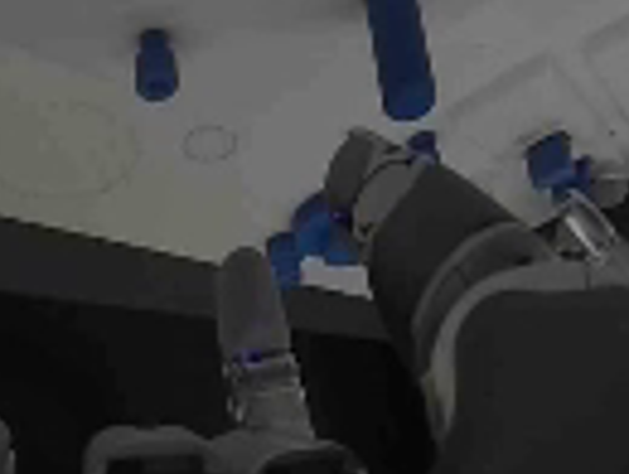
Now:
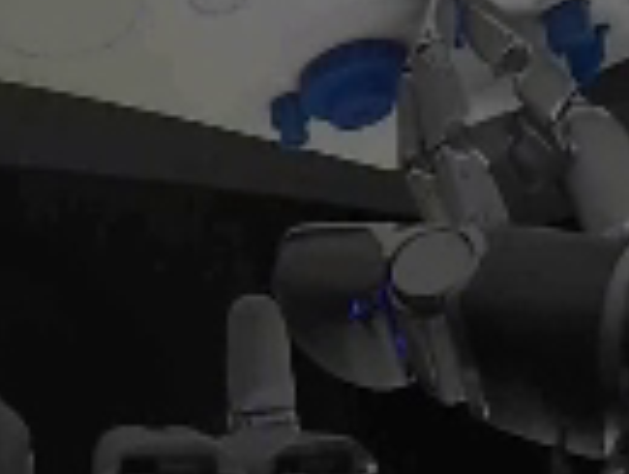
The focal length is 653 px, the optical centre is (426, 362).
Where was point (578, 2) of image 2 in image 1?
[559, 138]
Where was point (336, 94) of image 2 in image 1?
[326, 234]
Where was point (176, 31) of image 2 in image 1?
[171, 177]
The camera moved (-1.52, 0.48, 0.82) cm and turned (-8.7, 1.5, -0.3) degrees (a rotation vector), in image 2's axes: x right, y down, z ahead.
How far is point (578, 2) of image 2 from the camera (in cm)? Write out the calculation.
In image 1: (559, 138)
Lens distortion: too large to triangulate
Depth ≈ 30.4 cm
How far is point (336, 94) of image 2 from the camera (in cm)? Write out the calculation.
In image 1: (326, 234)
Lens distortion: too large to triangulate
Depth ≈ 32.5 cm
